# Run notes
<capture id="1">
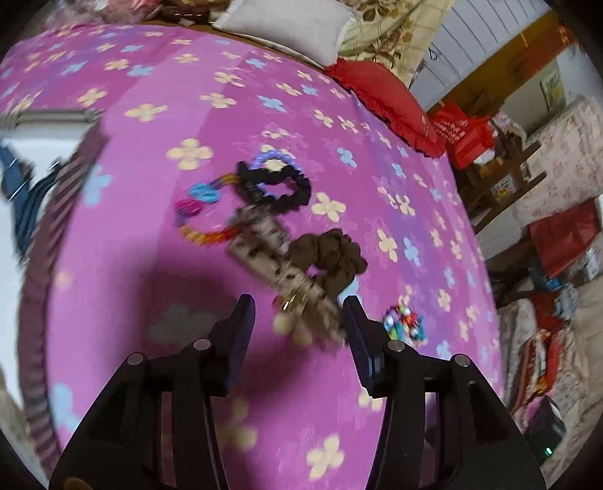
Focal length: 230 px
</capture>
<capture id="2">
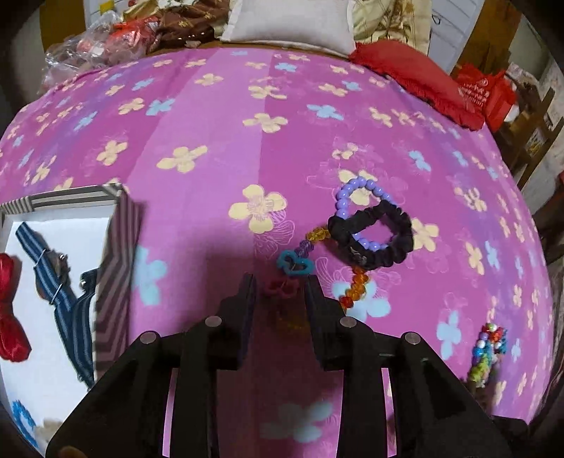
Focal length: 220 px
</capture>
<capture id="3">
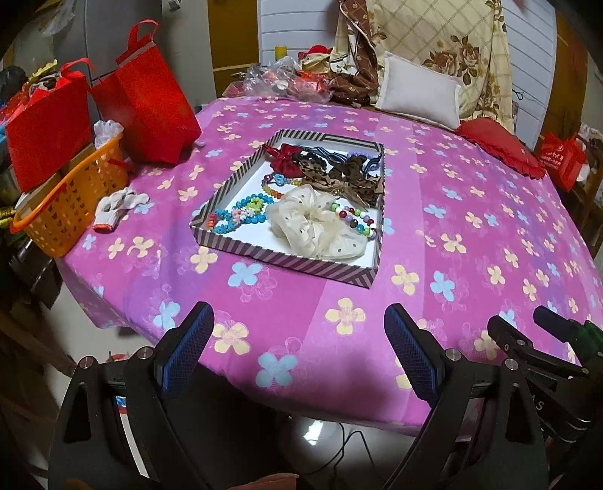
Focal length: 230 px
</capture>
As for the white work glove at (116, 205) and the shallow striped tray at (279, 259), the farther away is the white work glove.
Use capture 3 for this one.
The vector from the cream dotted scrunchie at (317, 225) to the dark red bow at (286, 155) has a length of 8.1 inches.
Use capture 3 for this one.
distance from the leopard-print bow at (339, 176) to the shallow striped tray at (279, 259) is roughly 7.3 inches
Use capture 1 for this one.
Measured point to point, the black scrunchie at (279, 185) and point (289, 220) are 1.5 inches apart.
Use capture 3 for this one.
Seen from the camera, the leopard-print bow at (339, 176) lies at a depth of 14.1 inches.
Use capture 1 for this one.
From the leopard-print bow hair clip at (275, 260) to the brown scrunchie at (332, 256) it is 2.2 inches.
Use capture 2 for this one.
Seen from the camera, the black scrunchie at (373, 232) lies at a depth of 6.2 inches.
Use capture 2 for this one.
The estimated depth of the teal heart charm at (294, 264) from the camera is 5.3 inches.
